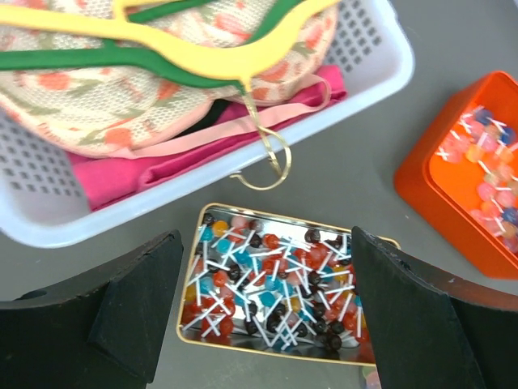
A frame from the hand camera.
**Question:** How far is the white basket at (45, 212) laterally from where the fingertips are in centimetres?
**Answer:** 15.3 centimetres left.

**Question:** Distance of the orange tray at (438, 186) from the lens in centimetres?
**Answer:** 32.1 centimetres.

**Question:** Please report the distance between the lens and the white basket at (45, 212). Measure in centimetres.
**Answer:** 21.8 centimetres.

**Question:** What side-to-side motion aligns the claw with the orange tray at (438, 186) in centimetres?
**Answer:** 17.7 centimetres right.

